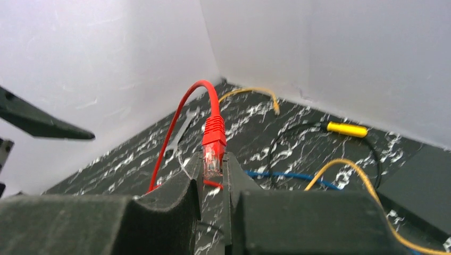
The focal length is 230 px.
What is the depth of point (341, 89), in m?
0.567
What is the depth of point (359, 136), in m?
0.506
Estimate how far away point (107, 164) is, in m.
0.652
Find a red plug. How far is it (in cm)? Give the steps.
Location: (213, 142)
Edges: (203, 147), (225, 146)
Apparent size = sqrt((225 - 203)^2 + (147 - 146)^2) = 22 px
True size ≈ 1.3 cm
Distance = focal length * true size / apparent size = 230 * 1.3 / 22 = 13.6 cm
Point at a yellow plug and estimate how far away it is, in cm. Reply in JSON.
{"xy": [352, 130], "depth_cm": 51.0}
